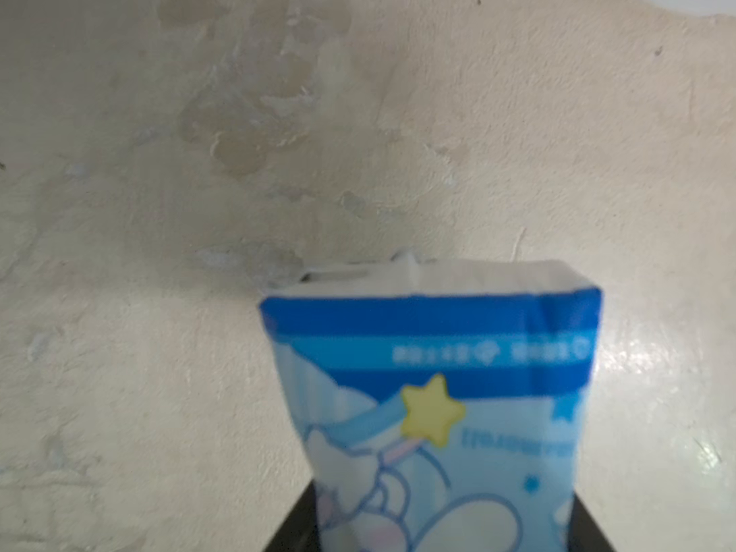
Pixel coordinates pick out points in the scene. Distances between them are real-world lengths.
pixel (243, 512) to pixel (287, 155) straight line = 11.3 centimeters.
pixel (666, 458) to pixel (704, 375) straight line = 3.2 centimeters.
pixel (317, 395) to pixel (459, 11) straight line = 9.9 centimeters.
